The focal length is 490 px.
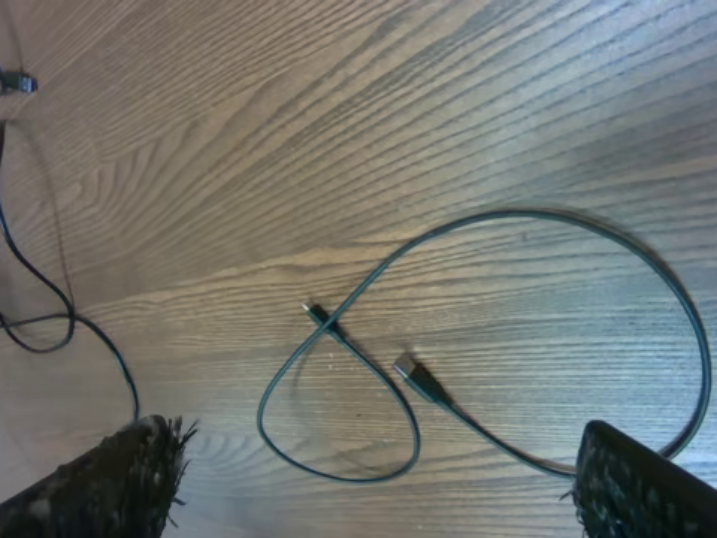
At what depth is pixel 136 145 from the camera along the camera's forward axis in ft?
1.383

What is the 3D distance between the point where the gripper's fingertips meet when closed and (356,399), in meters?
0.298

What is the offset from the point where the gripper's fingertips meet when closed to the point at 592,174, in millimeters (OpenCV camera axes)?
(116, -84, 149)

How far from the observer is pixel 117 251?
48.8 centimetres

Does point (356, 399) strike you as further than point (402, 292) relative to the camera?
Yes

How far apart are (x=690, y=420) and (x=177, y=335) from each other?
42.5 centimetres

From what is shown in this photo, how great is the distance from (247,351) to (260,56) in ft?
0.800

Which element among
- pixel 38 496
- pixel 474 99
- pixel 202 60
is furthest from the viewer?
pixel 202 60

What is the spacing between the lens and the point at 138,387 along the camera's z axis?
55.5 centimetres

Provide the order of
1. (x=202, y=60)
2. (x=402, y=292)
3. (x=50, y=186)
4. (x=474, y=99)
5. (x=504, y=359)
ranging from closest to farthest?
(x=474, y=99), (x=504, y=359), (x=402, y=292), (x=202, y=60), (x=50, y=186)

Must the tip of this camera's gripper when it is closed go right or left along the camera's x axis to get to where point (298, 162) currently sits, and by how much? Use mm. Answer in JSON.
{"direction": "left", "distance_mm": 46}

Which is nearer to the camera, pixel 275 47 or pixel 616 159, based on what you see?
pixel 616 159

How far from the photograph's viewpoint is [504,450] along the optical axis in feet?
1.076

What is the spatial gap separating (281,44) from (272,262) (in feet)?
0.515

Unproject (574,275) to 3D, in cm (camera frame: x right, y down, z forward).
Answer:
(12.2, 0.4, 26.6)

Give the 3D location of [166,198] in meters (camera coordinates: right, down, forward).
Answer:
(-0.164, -0.061, 0.423)

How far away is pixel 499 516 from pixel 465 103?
28.9 centimetres

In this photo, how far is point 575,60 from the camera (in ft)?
0.760

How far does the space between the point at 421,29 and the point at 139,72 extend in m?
0.244

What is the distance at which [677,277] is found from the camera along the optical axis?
239mm

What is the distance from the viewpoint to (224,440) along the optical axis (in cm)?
50.1

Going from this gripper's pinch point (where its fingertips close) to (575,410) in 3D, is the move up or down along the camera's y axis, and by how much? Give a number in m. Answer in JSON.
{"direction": "down", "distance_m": 0.053}

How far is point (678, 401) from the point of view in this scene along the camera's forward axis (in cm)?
25.8

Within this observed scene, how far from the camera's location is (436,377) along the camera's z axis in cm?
33.8

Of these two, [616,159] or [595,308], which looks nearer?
[616,159]

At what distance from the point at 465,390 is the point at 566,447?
0.238ft

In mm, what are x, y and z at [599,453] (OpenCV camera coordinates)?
(42, 32, 83)
